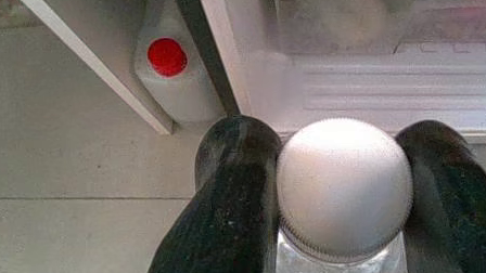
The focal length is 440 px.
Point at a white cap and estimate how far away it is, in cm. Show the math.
Position in the image: (342, 170)
Opposite edges: (344, 119), (344, 261)
Span in the image = 261 − 119 = 142 px
Physical span ≈ 2.8 cm
Depth = focal length × physical span / span in the image = 440 × 2.8 / 142 = 8.7 cm
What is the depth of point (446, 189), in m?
0.072
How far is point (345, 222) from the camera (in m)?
0.082
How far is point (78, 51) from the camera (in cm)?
50.8
